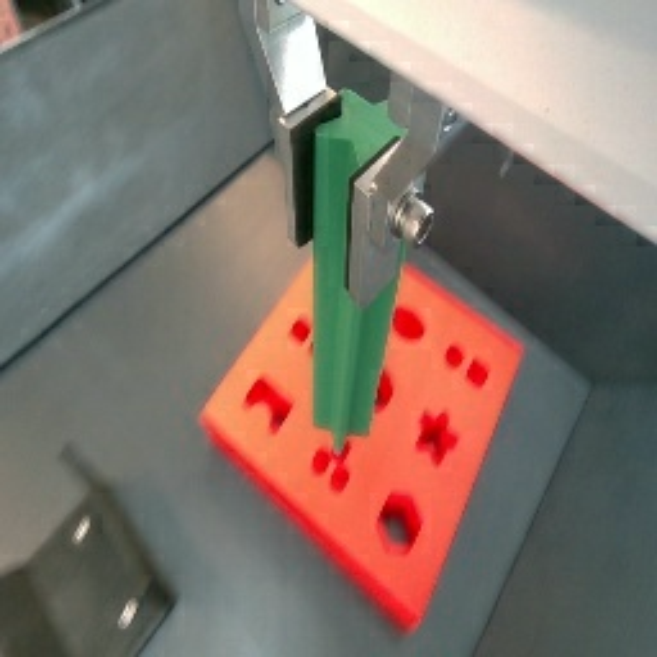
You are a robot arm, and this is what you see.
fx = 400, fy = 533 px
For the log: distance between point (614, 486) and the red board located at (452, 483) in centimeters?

Approx. 15cm

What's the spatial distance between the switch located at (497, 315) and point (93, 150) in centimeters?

I can't tell, because I don't see any switch.

